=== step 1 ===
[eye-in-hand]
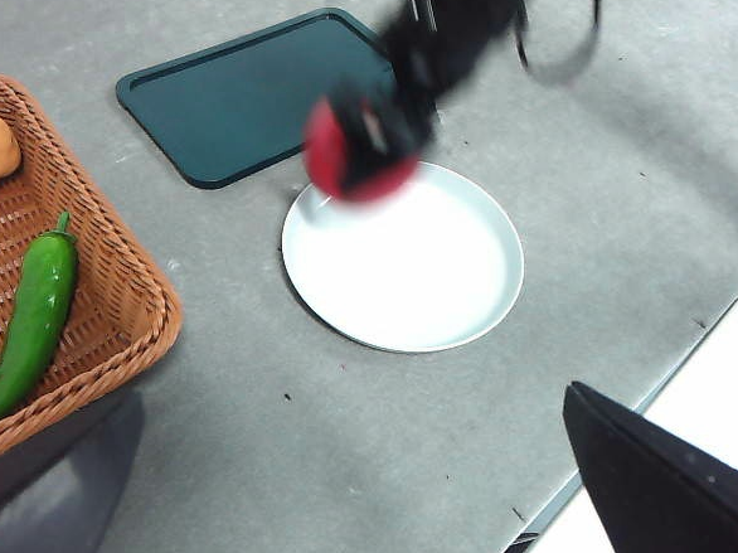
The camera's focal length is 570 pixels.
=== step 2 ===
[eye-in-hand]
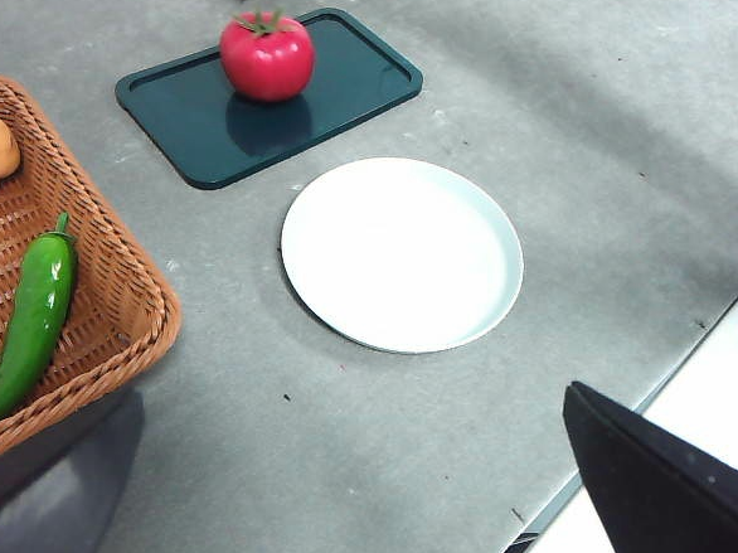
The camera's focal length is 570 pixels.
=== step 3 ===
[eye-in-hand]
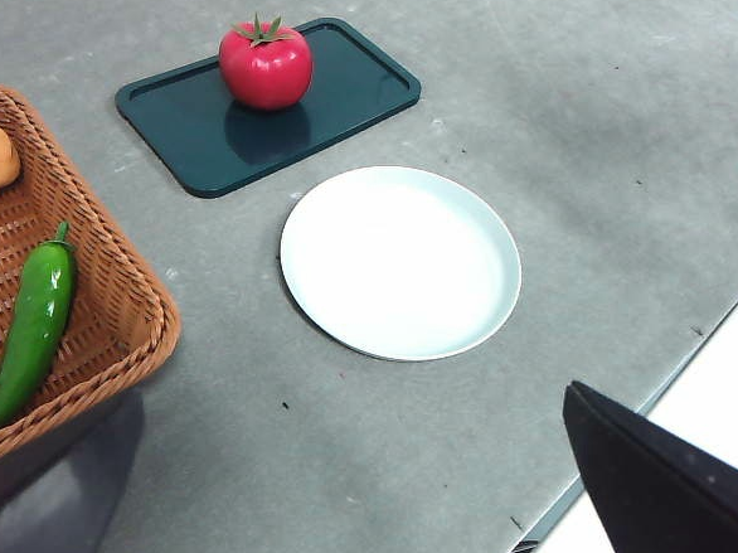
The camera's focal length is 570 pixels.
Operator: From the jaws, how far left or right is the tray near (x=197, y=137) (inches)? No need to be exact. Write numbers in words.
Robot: Left by six inches
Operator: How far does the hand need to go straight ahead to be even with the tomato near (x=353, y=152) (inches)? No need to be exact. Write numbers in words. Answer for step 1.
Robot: Eleven inches
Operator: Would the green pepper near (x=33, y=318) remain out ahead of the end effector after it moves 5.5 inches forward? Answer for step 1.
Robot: Yes
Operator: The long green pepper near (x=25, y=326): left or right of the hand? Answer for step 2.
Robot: Left
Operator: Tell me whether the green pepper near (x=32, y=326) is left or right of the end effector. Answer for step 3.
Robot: Left
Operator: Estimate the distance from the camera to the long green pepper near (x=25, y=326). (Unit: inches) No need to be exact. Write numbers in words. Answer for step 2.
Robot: Fourteen inches
